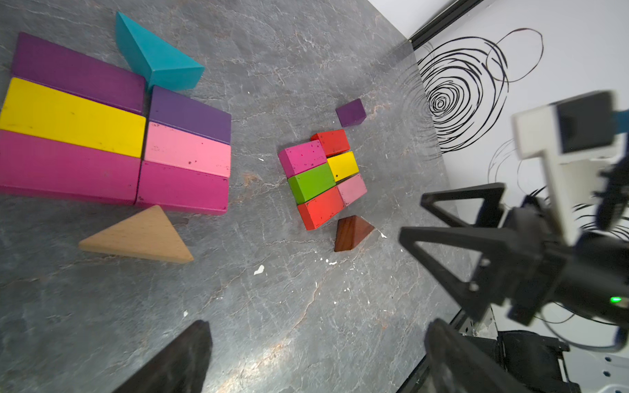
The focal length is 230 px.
[INFO] point (x=515, y=130) z-depth: 16.3 centimeters
[INFO] point (x=368, y=325) distance from viewpoint: 29.2 centimeters
[INFO] point (x=546, y=258) z-depth: 14.6 centimeters
[INFO] point (x=270, y=389) depth value: 19.4 centimeters
[INFO] deeper of point (x=289, y=57) and point (x=526, y=266): Point (x=289, y=57)
